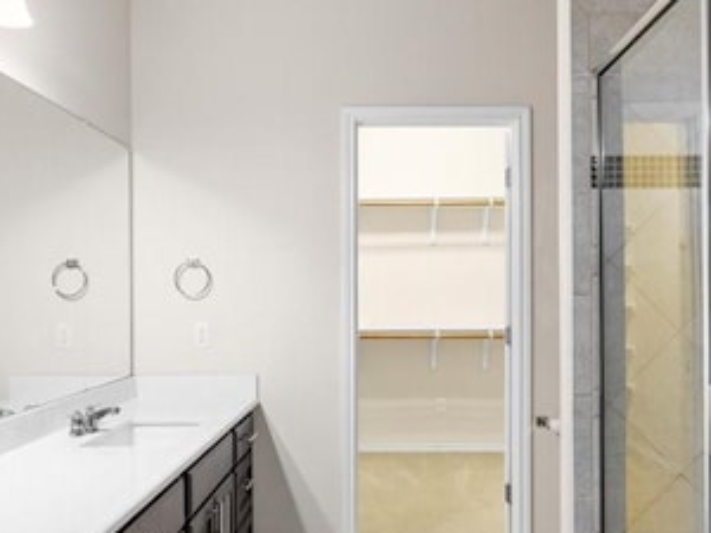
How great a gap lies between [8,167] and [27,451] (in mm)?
890

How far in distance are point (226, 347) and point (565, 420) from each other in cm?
162

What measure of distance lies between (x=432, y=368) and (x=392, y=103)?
2981 millimetres

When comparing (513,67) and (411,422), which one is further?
(411,422)

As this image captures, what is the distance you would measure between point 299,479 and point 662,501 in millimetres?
1881

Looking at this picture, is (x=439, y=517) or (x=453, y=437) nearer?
(x=439, y=517)

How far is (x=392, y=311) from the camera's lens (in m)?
5.94

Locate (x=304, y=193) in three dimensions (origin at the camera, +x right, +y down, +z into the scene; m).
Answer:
(-0.22, -0.32, 3.44)

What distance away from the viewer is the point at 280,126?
3.46 meters

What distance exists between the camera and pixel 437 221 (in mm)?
5919

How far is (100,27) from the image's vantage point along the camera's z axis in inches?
125

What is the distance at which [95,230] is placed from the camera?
123 inches

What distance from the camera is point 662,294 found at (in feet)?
6.01

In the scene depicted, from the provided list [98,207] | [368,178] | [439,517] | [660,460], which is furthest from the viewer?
[368,178]

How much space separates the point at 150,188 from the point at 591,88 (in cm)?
198

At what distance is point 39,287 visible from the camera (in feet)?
8.79

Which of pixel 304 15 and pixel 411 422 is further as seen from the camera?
pixel 411 422

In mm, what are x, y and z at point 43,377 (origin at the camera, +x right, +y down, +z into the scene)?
(-1078, 390, 2673)

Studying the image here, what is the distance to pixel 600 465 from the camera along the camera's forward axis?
7.37ft

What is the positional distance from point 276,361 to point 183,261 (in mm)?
600

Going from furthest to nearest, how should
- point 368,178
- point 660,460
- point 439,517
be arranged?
point 368,178 → point 439,517 → point 660,460

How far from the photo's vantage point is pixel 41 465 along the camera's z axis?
214 cm

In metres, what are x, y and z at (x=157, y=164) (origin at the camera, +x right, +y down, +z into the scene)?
(-0.87, -0.44, 3.47)
